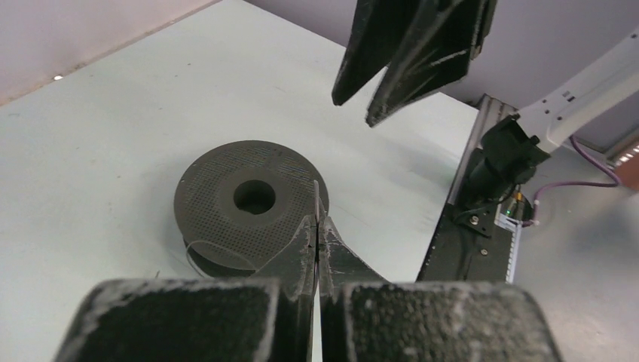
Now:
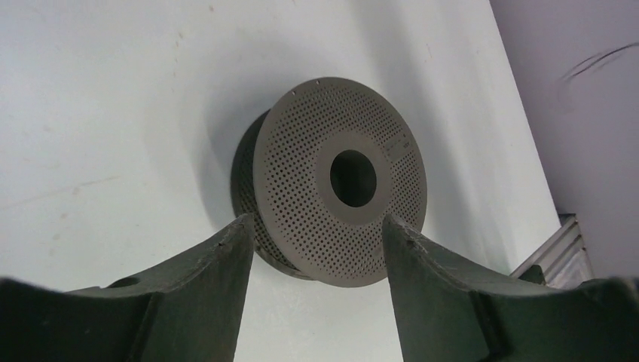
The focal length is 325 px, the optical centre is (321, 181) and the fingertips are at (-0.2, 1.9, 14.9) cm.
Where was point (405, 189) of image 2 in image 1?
[297, 177]
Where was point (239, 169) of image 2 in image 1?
[190, 246]
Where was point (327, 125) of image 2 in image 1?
[215, 181]
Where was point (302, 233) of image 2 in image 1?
[240, 250]
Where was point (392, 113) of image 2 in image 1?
[257, 144]
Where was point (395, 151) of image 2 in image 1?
[274, 163]
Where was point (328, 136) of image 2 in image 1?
[219, 186]
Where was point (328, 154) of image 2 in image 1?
[226, 196]
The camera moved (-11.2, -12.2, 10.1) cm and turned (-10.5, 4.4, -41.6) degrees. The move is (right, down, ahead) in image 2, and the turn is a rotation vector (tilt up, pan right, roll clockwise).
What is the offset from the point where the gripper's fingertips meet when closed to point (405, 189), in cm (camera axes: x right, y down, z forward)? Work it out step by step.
In image 1: (297, 177)
Lens distortion: small
Corrected for the turn = (297, 177) rotated by (10.5, -4.4, 41.6) degrees = (303, 97)
Shift in x = 303 - 405 = -102 px
Pixels from centre = 303 - 321 = -18 px
Depth = (focal length · move right - pixels from centre · move ahead) / shift = (325 · (-11.2) - (-18) · 10.1) / (-102) = (-3640 - (-181.8)) / (-102) = -3458.2 / (-102) = 33.9 cm
Right of the camera = (x - centre x) · depth / focal length = (405 - 321) · 33.9 / 325 = 8.8 cm
Down from the camera = (y - centre y) · depth / focal length = (189 - 181) · 33.9 / 325 = 0.8 cm
From the fingertips = (right, down, depth) - fingertips = (8.8, 0.8, 33.9) - (-0.2, 1.9, 14.9) = (9.0, -1.1, 19.0) cm
If I closed now, would that point be between the fingertips? no
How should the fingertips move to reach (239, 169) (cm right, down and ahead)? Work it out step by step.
In image 1: (190, 246)
Lens distortion: small
Corrected for the turn = (190, 246) rotated by (10.5, -4.4, 41.6) degrees = (171, 76)
Shift in y = 76 - 169 = -93 px
Pixels from centre = 76 - 181 = -105 px
Depth = (focal length · move down - pixels from centre · move ahead) / shift = (325 · (-12.2) - (-105) · 10.1) / (-93) = (-3965 - (-1060.5)) / (-93) = -2904.5 / (-93) = 31.2 cm
Right of the camera = (x - centre x) · depth / focal length = (239 - 321) · 31.2 / 325 = -7.9 cm
Down from the camera = (y - centre y) · depth / focal length = (169 - 181) · 31.2 / 325 = -1.2 cm
From the fingertips = (right, down, depth) - fingertips = (-7.9, -1.2, 31.2) - (-0.2, 1.9, 14.9) = (-7.7, -3.1, 16.3) cm
If I closed now, would that point be between the fingertips? no
